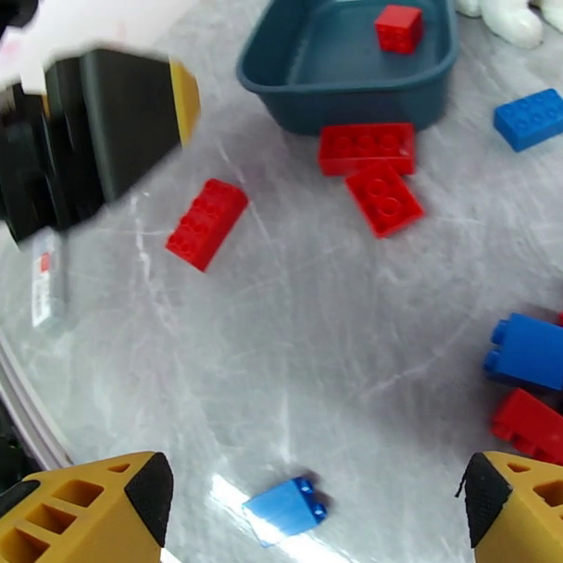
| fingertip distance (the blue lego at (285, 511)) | 5 inches |
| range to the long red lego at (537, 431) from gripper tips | 5 inches |
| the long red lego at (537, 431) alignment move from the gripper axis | right 4 inches and down 2 inches |
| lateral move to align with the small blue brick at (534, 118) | right 6 inches |
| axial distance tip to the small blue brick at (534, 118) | 8 inches |
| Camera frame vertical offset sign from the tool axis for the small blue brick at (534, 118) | up |
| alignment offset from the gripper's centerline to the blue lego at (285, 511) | left 1 inch and down 4 inches |
